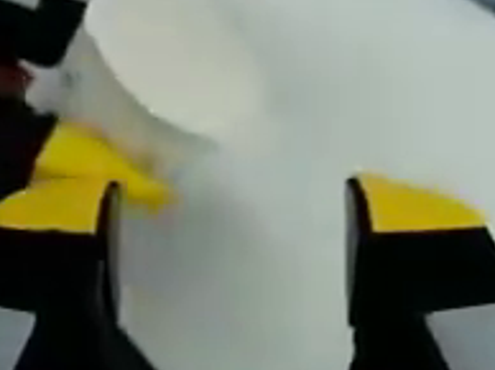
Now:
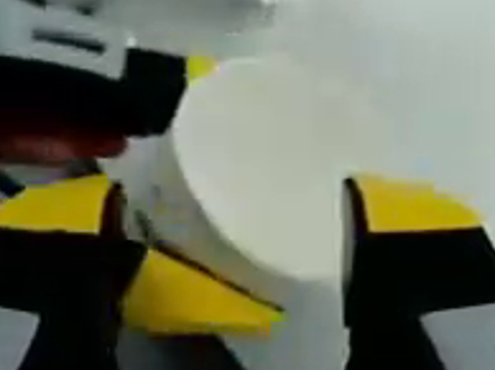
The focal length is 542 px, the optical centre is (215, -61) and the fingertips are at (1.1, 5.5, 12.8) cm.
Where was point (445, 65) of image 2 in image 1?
[319, 53]
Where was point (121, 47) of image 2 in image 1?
out of view
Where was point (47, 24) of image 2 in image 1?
out of view
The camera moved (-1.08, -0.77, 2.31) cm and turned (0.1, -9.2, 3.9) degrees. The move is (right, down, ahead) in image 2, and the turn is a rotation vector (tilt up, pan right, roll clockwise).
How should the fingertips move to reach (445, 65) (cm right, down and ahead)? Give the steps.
Same point in image 1: (319, 53)
Lens distortion: too large to triangulate
Estimated depth: about 27.2 cm
Right of the camera: about 12.5 cm
Down from the camera: about 6.9 cm
Offset = (right, down, depth) - fingertips = (12.5, 6.9, 27.2) - (1.1, 5.5, 12.8) = (11.4, 1.4, 14.4) cm
If I closed now, would that point be between the fingertips? no
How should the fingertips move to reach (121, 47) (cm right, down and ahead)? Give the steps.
Same point in image 1: out of view, so can't triangulate
Estimated depth: about 18.0 cm
Right of the camera = (x - centre x) * depth / focal length = (121 - 215) * 18.0 / 542 = -3.1 cm
Down from the camera = (y - centre y) * depth / focal length = (47 - (-61)) * 18.0 / 542 = 3.6 cm
Offset = (right, down, depth) - fingertips = (-3.1, 3.6, 18.0) - (1.1, 5.5, 12.8) = (-4.2, -1.9, 5.2) cm
If I closed now, would that point be between the fingertips? no
